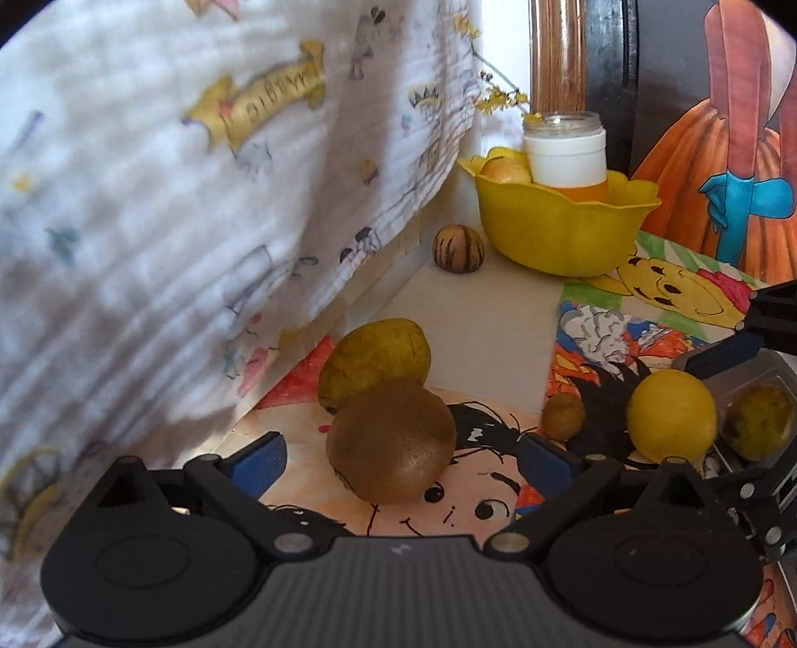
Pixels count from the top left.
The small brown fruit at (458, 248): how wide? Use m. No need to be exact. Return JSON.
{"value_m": 0.05}

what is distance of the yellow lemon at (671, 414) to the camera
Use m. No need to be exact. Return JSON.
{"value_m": 0.16}

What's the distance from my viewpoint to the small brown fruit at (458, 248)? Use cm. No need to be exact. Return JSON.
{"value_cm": 34}

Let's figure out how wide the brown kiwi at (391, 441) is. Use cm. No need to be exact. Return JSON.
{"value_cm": 6}

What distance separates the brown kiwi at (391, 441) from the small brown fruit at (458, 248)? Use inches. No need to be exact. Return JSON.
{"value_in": 9}

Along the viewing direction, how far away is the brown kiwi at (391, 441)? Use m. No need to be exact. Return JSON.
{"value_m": 0.16}

